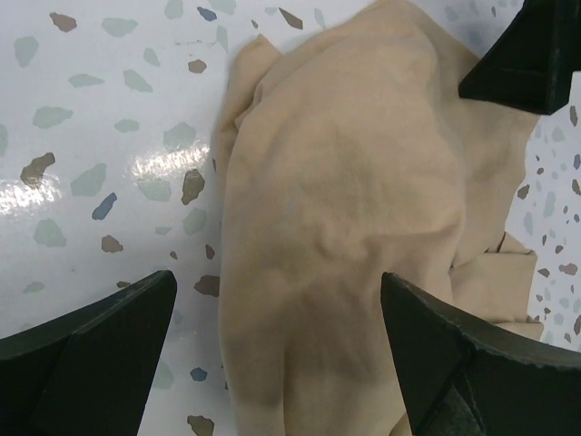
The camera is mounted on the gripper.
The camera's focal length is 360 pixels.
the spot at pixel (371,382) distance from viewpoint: 172 mm
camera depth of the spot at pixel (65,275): 175 mm
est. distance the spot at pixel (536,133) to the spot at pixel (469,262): 156 mm
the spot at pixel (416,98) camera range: 205 mm
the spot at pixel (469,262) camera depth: 266 mm
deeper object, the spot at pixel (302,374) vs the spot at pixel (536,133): The spot at pixel (536,133)
